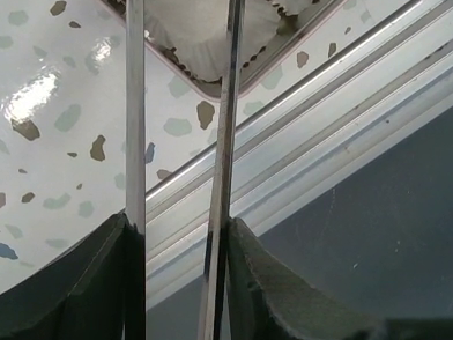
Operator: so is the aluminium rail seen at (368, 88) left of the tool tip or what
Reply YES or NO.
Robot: NO
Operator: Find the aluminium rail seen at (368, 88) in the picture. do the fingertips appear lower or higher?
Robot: lower
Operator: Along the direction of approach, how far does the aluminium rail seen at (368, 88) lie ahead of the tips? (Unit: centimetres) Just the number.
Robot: 15.6
